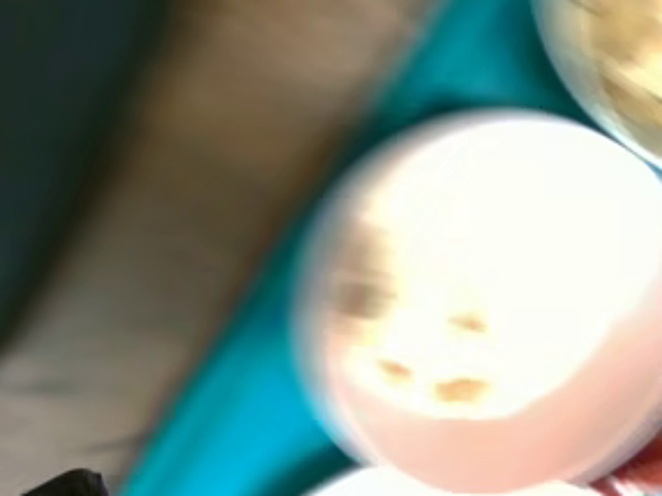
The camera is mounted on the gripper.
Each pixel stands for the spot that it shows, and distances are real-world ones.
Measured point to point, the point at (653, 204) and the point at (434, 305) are 7.8 centimeters apart.
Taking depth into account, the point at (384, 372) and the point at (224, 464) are 7.1 centimeters apart.
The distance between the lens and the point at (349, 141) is 25.3 centimeters.
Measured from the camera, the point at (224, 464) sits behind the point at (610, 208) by 3.7 centimeters.
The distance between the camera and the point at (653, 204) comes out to 21.8 centimeters.
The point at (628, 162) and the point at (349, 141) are 9.2 centimeters apart.
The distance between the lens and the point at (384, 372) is 25.1 centimeters.
